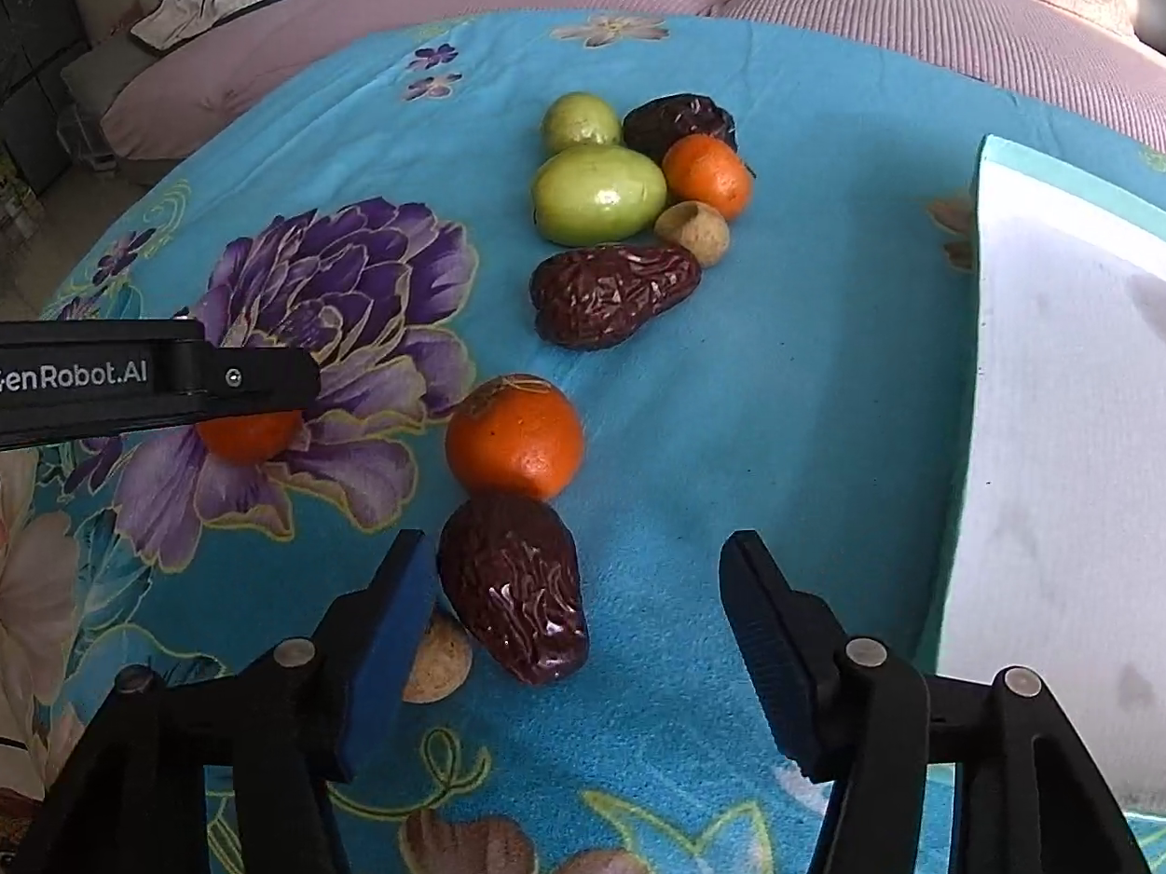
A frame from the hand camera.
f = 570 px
1. Suppose a lens blur is added that grows stronger with distance from the camera. Which of the small tan round fruit at (439,656) or the dark date at (681,122) would be more blurred?
A) the small tan round fruit B) the dark date
B
2. Assuming they are the same real size, which would fill less of this camera's frame, the dark date at (681,122) or the small tan round fruit at (439,656)?
A) the dark date B) the small tan round fruit
A
3. As the camera sees it, on which side, right or left, is the dark date at (681,122) free to be touched without a sideways swipe also catching the small tan round fruit at (439,656)?
A) right B) left
A
4. If a finger tracing straight across the picture must touch the small tan round fruit at (439,656) before the long date at (616,293), does it start from the left or right?
A) right B) left
B
